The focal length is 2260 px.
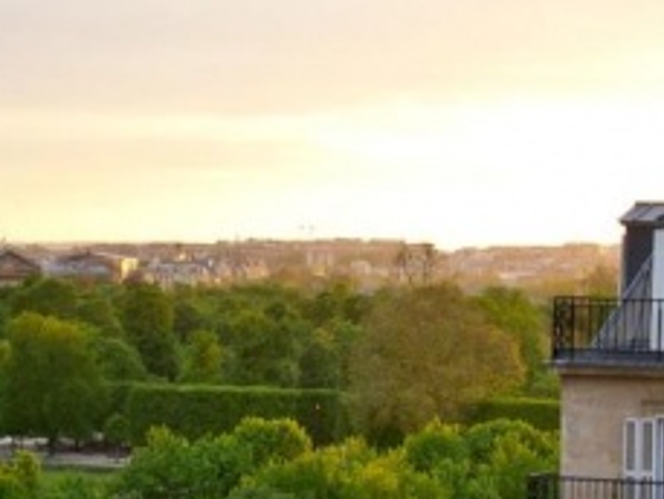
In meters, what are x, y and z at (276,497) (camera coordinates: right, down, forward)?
(-1.45, 6.56, 59.65)

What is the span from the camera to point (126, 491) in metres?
66.4

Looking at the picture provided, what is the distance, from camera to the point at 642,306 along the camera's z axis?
93.1ft

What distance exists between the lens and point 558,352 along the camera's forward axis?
28.7m

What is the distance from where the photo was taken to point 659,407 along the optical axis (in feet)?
91.7

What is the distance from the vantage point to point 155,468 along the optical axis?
67.0 meters

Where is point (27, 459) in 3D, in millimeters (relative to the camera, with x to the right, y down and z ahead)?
(-9130, 6311, 67905)

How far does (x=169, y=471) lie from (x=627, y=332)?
39.8 m

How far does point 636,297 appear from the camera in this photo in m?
28.6

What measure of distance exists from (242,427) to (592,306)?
47.1m

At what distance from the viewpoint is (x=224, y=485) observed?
2654 inches

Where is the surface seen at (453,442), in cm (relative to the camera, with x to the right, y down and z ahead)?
(396, 626, 7311)

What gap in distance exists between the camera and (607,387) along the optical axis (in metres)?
28.1

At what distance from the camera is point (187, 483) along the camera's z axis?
66.6 m

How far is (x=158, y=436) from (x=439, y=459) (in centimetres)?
883

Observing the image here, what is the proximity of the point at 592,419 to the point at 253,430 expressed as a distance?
155ft
